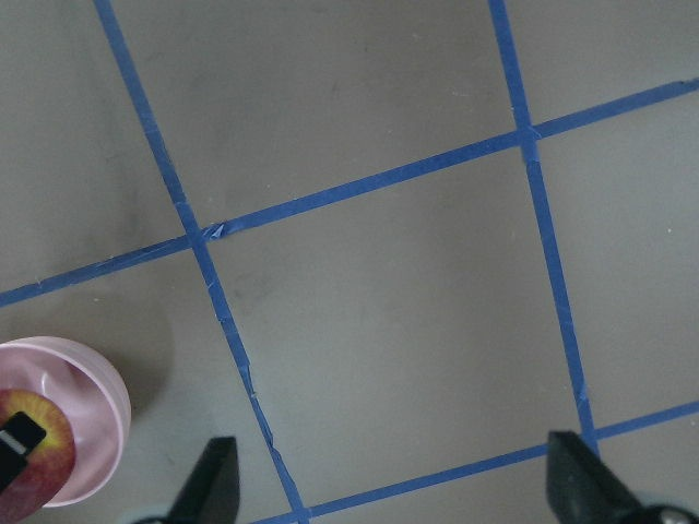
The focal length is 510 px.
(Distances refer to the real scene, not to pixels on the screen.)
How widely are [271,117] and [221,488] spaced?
257 mm

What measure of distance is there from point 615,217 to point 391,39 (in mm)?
195

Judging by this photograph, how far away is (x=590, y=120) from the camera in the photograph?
1.098 feet

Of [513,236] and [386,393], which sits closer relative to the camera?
[513,236]

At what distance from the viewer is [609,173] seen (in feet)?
1.126

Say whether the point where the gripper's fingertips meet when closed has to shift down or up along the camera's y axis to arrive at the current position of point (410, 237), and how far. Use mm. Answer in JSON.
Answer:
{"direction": "up", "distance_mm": 76}

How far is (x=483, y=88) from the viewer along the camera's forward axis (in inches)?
12.98

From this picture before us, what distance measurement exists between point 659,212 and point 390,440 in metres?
0.255

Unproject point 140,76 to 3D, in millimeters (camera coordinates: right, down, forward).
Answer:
(-136, -121, 327)

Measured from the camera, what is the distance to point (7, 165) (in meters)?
0.339

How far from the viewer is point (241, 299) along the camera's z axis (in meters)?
0.364

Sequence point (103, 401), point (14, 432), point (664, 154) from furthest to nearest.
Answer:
point (103, 401) > point (664, 154) > point (14, 432)

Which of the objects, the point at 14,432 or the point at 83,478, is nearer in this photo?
the point at 14,432

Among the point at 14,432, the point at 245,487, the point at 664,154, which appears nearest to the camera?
the point at 14,432

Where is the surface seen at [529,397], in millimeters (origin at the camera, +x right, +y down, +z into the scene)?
(135, 102, 384)

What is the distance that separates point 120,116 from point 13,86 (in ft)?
0.231

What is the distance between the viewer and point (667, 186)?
346 mm

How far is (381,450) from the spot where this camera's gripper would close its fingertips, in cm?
25.0

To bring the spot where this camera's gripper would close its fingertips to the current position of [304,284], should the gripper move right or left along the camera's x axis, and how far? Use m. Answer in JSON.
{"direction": "left", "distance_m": 0.045}

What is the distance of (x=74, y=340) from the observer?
0.371 metres

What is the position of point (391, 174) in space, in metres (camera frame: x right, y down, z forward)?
(0.027, -0.060, 0.342)

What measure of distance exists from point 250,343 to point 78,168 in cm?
16.8

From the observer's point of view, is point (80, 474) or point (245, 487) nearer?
point (80, 474)

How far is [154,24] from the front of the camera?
1.046 feet

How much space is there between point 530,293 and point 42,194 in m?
0.346

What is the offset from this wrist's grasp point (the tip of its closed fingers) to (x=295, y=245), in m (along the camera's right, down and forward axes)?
(-0.051, -0.071, 0.194)

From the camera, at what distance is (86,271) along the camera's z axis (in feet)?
1.175
